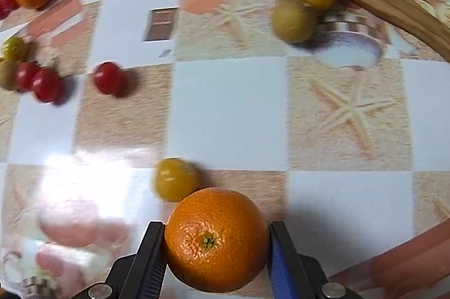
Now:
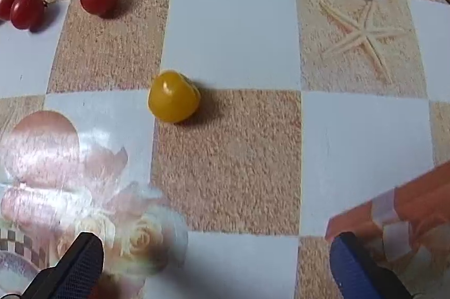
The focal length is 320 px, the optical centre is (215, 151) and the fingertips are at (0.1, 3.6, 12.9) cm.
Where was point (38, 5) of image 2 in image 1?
[57, 81]
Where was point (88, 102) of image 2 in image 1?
[104, 177]
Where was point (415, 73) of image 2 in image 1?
[401, 145]
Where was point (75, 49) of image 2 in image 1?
[91, 127]
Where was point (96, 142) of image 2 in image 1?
[112, 212]
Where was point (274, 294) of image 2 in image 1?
out of view
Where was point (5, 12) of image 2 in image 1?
[28, 84]
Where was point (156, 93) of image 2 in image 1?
[159, 179]
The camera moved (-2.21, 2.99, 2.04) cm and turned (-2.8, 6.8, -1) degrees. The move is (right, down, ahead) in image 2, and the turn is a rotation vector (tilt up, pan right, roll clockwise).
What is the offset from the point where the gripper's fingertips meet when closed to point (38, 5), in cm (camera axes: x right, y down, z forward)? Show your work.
In image 1: (57, 81)
Lens distortion: too large to triangulate
Depth by eye ≈ 15.5 cm
Right of the camera ≈ -10.6 cm
Down from the camera ≈ -8.8 cm
From the fingertips = (right, down, depth) - fingertips = (-10.6, -8.8, 15.5) - (0.1, 3.6, 12.9) = (-10.7, -12.4, 2.6) cm
Between the fingers? no
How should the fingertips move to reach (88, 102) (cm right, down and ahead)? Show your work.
In image 1: (104, 177)
Lens distortion: too large to triangulate
Depth by eye ≈ 15.1 cm
Right of the camera ≈ -6.4 cm
Down from the camera ≈ -2.5 cm
From the fingertips = (right, down, depth) - fingertips = (-6.4, -2.5, 15.1) - (0.1, 3.6, 12.9) = (-6.5, -6.1, 2.2) cm
Between the fingers? no
